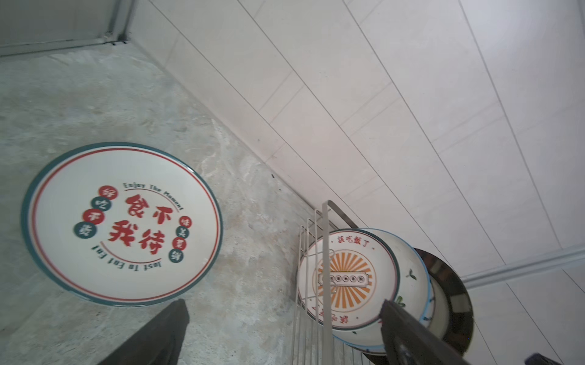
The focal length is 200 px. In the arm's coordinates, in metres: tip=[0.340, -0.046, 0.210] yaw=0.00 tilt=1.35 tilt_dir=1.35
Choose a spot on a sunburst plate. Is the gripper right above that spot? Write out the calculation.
Sunburst plate: at (348, 277)
Spot straight below the gripper: below the image
Offset right in the image ≈ 0.258 m
Offset up in the image ≈ 0.129 m
Image right, in the arm's axes = (cos(yaw), sin(yaw)) = (cos(0.00), sin(0.00)) = (1.000, 0.000)
Image up, in the arm's axes = (-sin(yaw), cos(yaw)) = (0.000, 1.000)
Move = offset right × image right + offset up × image up = 0.258 × (1.000, 0.000) + 0.129 × (0.000, 1.000) = (0.258, 0.129) m
Goal = tip + move = (0.340, -0.046) + (0.258, 0.129) = (0.598, 0.083) m
Length of the move = √(0.258² + 0.129²) = 0.288 m
Lined up (within 0.02 m)? 0.288 ≥ 0.02, so no
